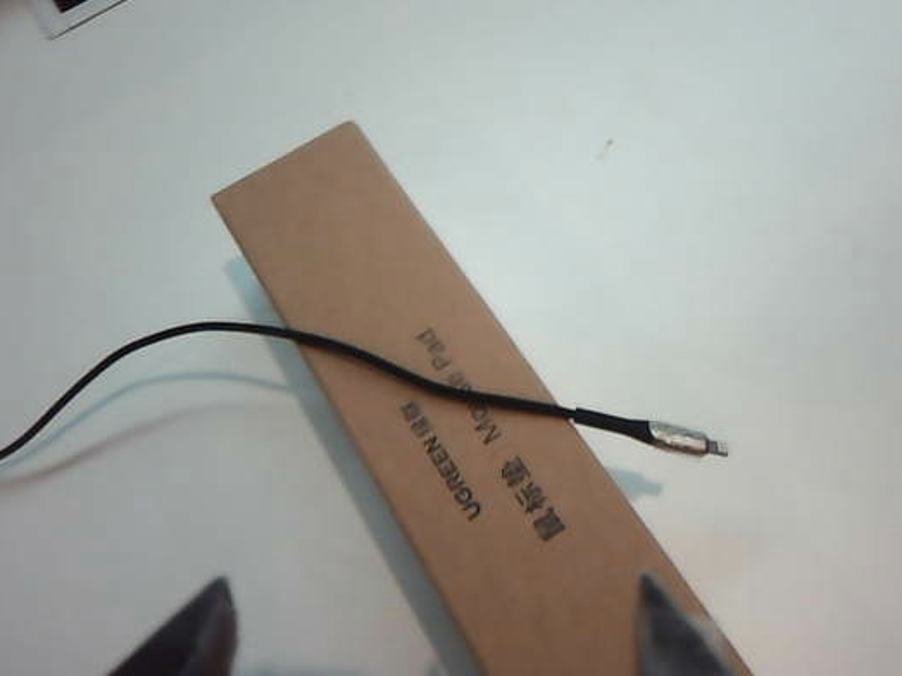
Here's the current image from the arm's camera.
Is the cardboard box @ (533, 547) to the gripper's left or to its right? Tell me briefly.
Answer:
Easy: right.
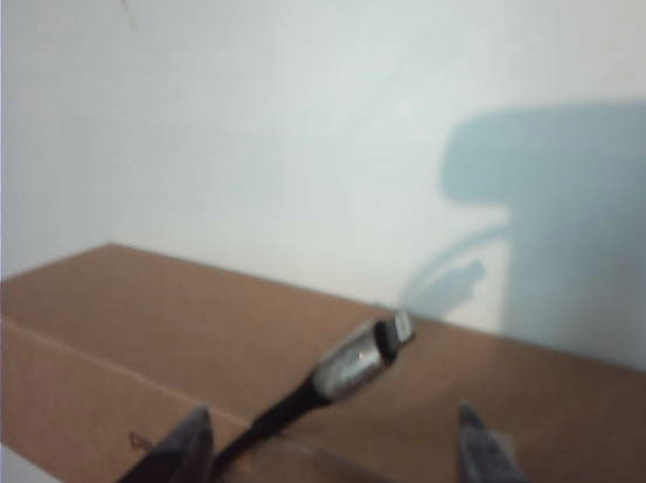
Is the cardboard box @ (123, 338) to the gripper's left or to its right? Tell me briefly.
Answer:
Easy: left.
